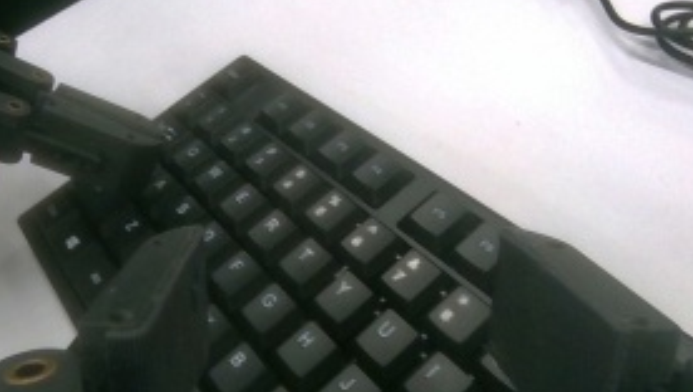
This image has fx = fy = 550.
1. Please tell me the depth of the point at [272, 340] as seen from the camera. Tell me briefly.
Estimated at 0.162 meters.
2. Could you estimate how far the point at [74, 172] is from the camera? Tell me briefly.
Approximately 0.195 meters.
3. Need depth of the point at [214, 287] from the camera. Answer in a sentence.
It's roughly 0.179 meters from the lens.
4. Are the camera and the point at [483, 295] less than 0.3 meters apart? True or false?
True
5. Tell me how far into the scene the point at [131, 41] sits, measured from the camera. Answer in a sentence.
That's 0.327 meters.
6. Who's closer to the camera, the point at [377, 54] or the point at [126, 121]? Answer in a sentence.
That's the point at [126, 121].
7. How far apart are the point at [272, 340] and the point at [377, 54] in real space, point to point? Tell me briefly.
About 0.165 meters.
